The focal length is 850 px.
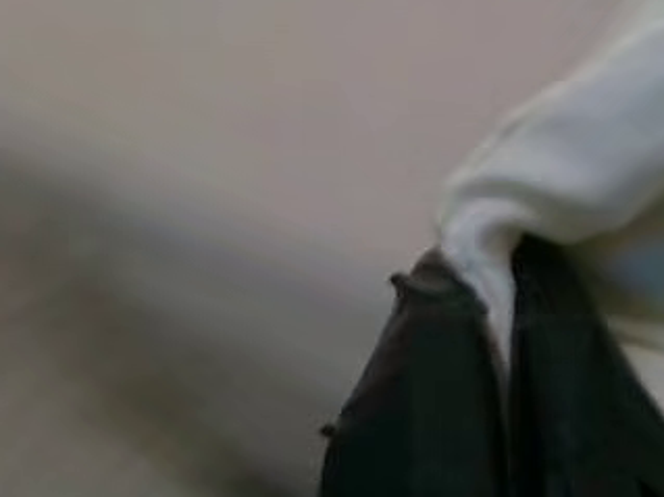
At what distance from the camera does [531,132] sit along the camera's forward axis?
0.083 metres

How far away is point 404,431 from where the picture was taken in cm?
7.1

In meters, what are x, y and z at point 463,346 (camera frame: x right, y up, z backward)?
(0.012, -0.009, -0.076)

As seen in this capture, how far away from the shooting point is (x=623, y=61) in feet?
0.258

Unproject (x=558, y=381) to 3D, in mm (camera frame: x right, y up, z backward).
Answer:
(19, -11, -71)

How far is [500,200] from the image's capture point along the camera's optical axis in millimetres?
82

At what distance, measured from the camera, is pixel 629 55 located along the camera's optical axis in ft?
0.256

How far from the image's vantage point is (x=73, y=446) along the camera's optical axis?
3.013 ft

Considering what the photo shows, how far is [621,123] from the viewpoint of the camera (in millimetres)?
76

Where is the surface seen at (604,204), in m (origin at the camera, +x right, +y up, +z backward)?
(0.026, 0.004, -0.078)

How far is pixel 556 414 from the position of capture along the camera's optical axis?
2.72 inches

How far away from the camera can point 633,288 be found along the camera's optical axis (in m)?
0.088
